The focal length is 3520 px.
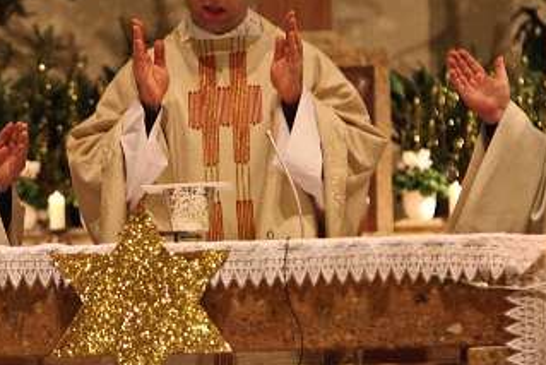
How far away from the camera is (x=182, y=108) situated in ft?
31.9

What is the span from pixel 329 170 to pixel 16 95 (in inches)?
316

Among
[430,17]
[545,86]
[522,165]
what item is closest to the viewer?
[522,165]

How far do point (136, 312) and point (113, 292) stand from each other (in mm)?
66

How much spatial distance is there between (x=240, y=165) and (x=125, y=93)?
41 cm

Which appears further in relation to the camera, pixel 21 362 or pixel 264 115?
pixel 264 115

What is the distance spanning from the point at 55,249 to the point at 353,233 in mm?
1801

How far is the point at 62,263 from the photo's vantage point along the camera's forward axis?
7.58m

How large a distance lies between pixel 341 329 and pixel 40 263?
0.68 m

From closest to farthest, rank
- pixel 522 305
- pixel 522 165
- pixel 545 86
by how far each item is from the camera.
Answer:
pixel 522 305 < pixel 522 165 < pixel 545 86

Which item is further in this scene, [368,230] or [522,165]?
[368,230]

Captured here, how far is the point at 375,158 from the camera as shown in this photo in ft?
30.9

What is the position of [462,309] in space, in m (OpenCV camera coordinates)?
(0.41, 0.27, 7.53)

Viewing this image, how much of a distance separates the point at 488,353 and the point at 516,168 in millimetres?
1538

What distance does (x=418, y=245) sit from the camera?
749 centimetres

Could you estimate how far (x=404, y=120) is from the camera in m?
17.2

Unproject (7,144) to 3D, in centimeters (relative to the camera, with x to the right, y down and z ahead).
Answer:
(-69, -10, 917)

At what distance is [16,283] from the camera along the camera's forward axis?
7645 mm

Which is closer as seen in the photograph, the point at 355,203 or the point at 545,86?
the point at 355,203

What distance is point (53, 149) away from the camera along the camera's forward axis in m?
16.9

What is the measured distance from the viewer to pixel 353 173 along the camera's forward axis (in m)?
9.38

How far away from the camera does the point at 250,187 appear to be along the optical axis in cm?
959

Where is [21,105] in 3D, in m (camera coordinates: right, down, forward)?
(-1.21, -0.37, 16.94)
